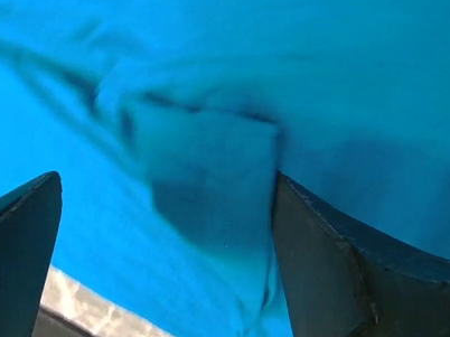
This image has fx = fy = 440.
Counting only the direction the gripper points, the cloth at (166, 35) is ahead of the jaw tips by five centimetres.
